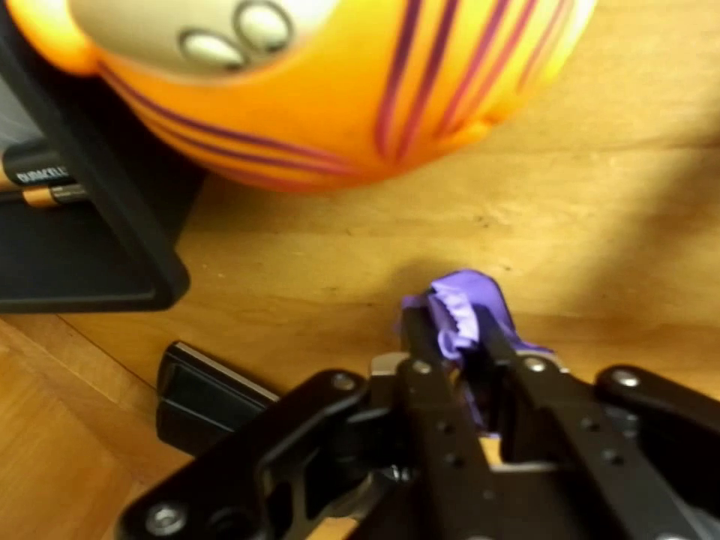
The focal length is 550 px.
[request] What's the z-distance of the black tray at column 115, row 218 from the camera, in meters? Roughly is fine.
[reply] 0.13 meters
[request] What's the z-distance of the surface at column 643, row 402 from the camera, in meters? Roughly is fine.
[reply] 0.11 meters
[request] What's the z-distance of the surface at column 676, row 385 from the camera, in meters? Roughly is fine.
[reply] 0.12 meters
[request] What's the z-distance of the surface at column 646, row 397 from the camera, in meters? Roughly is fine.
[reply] 0.11 meters
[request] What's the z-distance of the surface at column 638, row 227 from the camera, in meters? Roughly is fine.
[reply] 0.14 meters
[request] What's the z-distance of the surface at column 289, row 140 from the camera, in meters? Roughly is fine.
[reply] 0.08 meters
